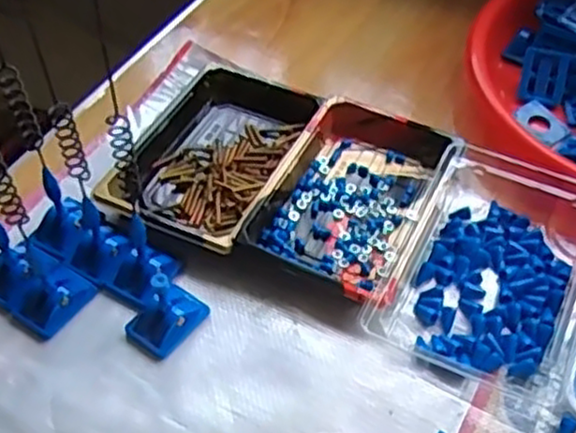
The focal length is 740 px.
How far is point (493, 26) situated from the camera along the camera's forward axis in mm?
615

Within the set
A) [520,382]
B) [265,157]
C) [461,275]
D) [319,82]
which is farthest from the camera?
[319,82]

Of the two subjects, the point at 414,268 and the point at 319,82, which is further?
the point at 319,82

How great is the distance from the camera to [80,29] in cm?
135.4

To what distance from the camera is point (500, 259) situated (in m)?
0.486

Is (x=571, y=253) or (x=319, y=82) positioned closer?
(x=571, y=253)

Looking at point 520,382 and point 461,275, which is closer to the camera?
point 520,382

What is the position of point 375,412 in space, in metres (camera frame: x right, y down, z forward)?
(0.050, 0.113, 0.420)

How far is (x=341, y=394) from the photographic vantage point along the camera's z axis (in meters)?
0.428

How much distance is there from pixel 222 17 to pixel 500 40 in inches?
9.89

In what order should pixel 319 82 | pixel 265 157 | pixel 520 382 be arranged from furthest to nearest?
pixel 319 82 → pixel 265 157 → pixel 520 382

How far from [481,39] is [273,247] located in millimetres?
261

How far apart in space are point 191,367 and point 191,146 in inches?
7.45

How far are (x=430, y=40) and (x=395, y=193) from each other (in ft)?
0.643

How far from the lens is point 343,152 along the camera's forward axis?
0.558 meters

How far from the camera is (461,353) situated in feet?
1.441

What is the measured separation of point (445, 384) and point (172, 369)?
0.163 metres

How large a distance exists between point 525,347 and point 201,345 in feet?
0.648

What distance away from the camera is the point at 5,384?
0.436 meters

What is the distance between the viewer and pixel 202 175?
1.778ft

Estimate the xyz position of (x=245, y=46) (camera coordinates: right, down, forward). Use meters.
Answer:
(-0.037, -0.151, 0.657)

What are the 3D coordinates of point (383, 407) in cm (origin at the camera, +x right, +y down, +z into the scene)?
(5.5, 11.0, 42.3)

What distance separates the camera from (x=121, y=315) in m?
0.472
